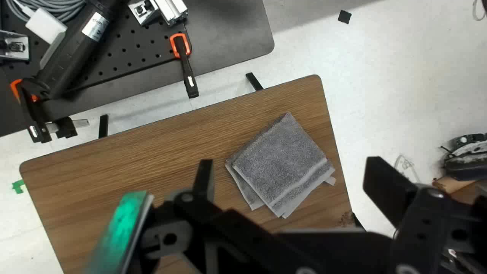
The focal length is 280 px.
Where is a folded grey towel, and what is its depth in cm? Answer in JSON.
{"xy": [282, 163], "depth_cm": 62.0}
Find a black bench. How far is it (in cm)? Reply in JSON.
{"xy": [232, 45], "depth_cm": 53.8}
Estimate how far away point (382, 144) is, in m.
1.368
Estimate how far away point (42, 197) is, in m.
0.545
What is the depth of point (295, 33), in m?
1.256
